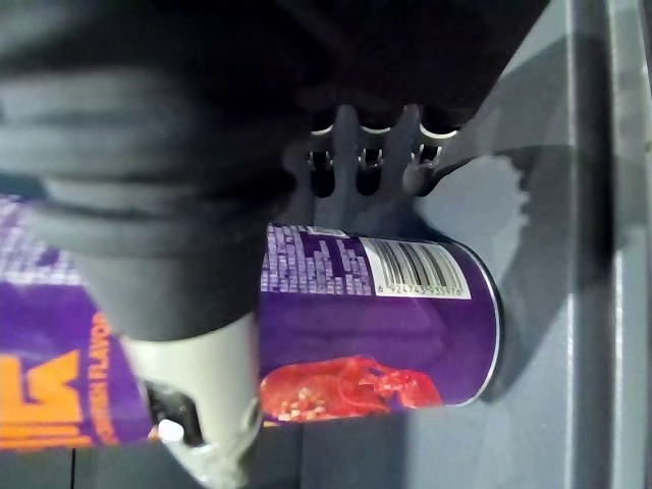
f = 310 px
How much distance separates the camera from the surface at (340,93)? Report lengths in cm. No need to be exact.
Approx. 6 cm
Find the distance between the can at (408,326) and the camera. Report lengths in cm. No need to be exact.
Approx. 10 cm
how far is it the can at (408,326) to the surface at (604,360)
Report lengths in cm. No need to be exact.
Approx. 6 cm
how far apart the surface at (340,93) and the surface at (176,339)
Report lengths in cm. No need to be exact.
Approx. 6 cm
